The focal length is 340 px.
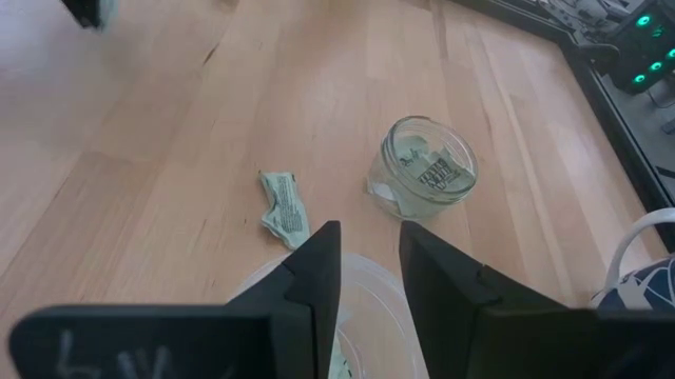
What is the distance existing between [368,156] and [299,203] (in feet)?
0.28

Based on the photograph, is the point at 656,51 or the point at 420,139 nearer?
the point at 420,139

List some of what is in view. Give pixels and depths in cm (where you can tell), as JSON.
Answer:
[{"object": "narrow clear glass", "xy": [423, 167]}, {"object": "crumpled light green packet", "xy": [285, 211], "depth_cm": 23.2}]

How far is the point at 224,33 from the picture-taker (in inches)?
12.53

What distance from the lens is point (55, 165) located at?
20.4 cm

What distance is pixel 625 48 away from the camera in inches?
118.21

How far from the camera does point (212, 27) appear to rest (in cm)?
31.8

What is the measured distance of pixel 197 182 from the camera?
0.23 meters

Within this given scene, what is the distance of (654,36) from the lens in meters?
2.83

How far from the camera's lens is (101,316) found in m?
0.03

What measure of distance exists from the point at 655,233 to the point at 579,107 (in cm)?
19.4

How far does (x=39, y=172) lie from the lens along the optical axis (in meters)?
0.20

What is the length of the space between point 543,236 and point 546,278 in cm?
4.3

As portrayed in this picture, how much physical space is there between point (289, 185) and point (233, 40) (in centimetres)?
16.6

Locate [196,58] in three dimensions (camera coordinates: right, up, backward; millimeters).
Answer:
(-120, 111, -290)

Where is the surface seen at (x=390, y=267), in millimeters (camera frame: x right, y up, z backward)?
(37, -55, -241)

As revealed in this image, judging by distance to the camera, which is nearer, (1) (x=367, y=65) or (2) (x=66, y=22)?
(2) (x=66, y=22)

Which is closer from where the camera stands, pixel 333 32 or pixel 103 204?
pixel 103 204
